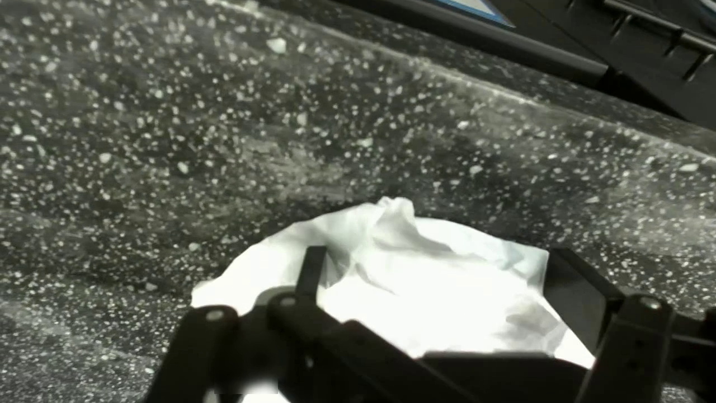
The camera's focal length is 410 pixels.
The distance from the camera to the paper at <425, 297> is 6 in.
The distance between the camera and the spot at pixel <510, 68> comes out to 6 in.
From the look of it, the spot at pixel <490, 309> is 6 in from the camera.
